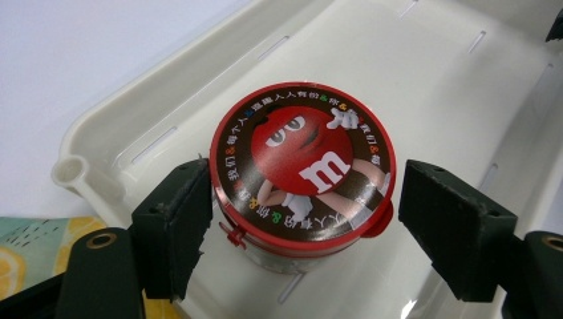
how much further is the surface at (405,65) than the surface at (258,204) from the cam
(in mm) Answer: 147mm.
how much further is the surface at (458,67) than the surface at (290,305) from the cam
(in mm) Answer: 77mm.
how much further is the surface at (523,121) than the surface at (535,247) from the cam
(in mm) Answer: 140mm.
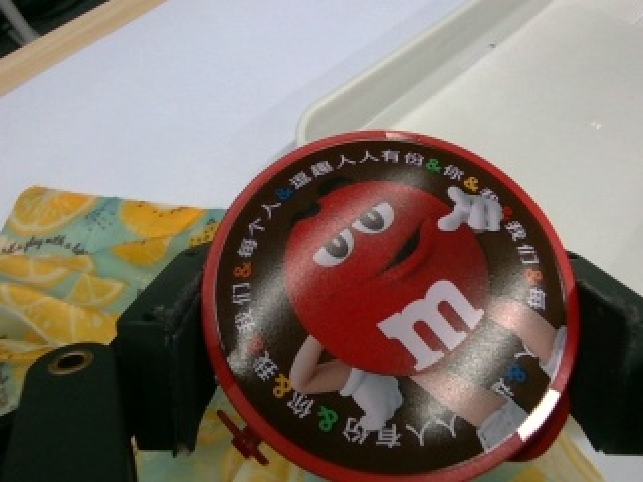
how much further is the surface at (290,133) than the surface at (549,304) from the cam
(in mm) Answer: 196mm.
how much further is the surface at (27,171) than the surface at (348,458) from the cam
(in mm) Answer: 205mm.
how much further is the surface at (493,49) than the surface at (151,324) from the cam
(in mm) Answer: 228mm.
